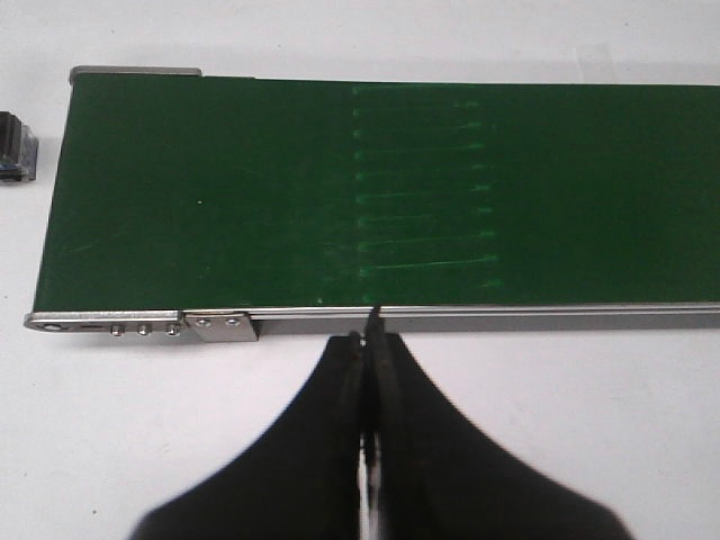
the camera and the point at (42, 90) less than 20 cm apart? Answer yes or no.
No.
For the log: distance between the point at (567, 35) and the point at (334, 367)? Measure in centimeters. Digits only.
45.2
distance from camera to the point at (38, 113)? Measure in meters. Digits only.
0.404
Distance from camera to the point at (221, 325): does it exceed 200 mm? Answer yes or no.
Yes.
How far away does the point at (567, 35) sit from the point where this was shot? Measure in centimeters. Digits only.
46.7
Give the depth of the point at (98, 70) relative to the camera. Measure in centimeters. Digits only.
34.0
